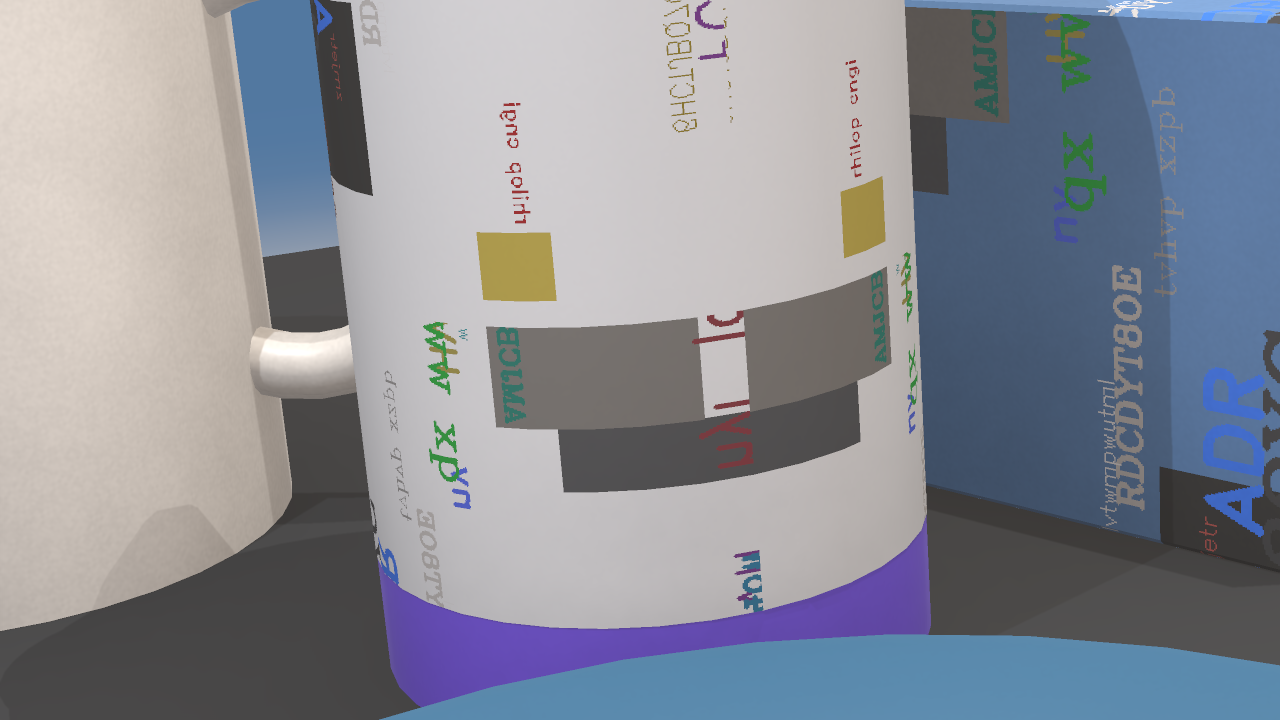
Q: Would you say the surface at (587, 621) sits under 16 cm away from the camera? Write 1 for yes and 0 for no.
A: 0
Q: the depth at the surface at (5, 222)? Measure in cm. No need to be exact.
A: 28
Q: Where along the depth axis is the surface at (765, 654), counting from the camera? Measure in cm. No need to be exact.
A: 23
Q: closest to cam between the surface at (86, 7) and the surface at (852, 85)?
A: surface at (852, 85)
